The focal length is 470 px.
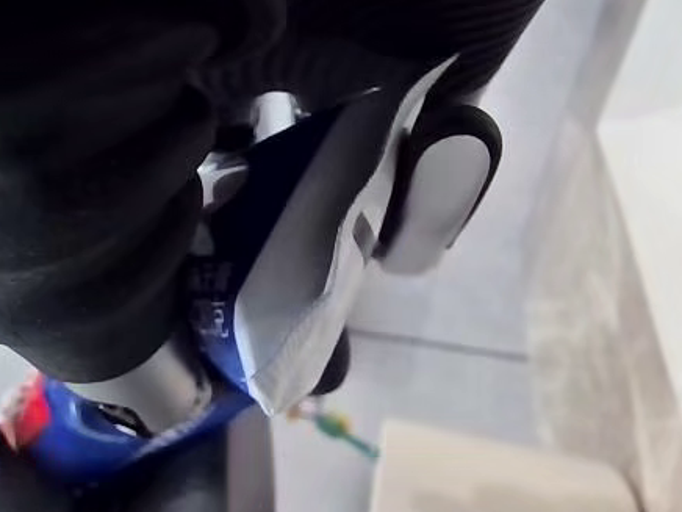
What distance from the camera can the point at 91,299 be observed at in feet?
0.220

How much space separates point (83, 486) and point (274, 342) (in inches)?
4.05

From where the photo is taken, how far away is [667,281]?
0.938ft

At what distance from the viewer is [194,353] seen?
9.5 centimetres

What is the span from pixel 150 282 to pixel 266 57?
41mm

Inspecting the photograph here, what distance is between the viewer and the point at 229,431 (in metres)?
0.130

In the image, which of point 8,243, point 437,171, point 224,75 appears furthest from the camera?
point 437,171

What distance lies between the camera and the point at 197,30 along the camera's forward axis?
49mm

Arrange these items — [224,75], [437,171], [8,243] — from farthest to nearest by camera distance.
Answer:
[437,171] > [224,75] > [8,243]

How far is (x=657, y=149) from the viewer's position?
36.6 cm

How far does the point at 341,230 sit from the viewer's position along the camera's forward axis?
0.087 m

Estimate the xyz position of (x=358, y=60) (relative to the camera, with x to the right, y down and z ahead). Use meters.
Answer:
(0.003, -0.032, 0.084)

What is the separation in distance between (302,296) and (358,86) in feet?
0.126

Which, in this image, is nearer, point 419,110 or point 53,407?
point 419,110

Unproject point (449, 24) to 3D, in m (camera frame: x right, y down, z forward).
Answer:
(0.015, -0.034, 0.076)

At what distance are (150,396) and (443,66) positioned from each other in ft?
0.270

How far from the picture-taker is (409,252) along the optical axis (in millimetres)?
122

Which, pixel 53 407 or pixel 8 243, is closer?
pixel 8 243

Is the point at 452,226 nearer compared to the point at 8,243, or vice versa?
the point at 8,243

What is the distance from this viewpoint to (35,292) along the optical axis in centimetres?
6.1

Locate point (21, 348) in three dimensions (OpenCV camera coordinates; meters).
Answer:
(-0.053, 0.015, 0.071)

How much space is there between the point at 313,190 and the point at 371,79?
0.069 ft
